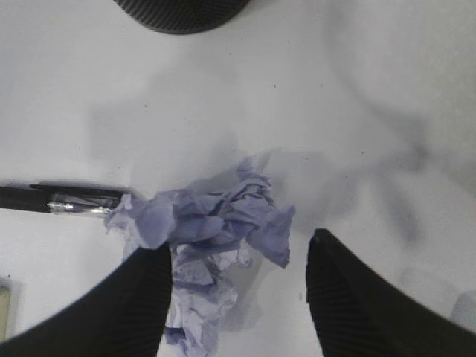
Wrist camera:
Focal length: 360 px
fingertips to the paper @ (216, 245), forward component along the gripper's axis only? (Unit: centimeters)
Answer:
1.3
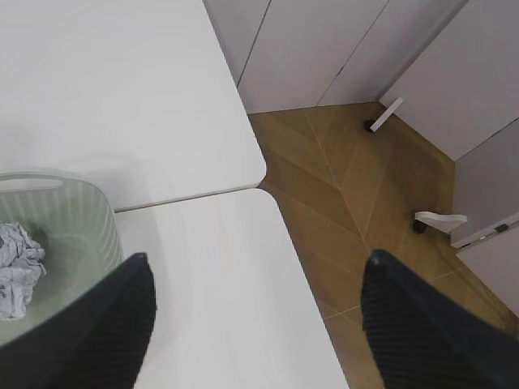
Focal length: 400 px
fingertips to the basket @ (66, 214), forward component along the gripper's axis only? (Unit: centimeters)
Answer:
25.9
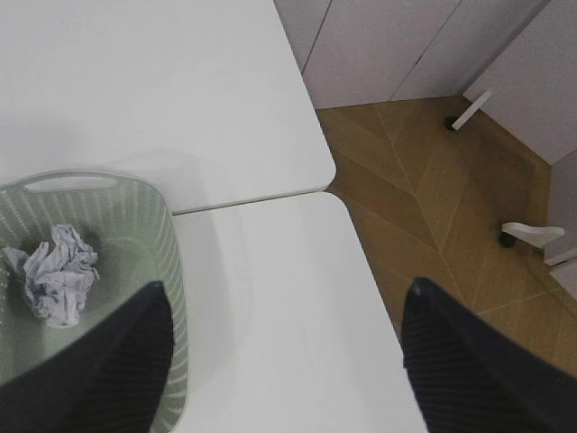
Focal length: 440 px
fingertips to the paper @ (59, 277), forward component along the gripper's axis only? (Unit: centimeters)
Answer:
20.8
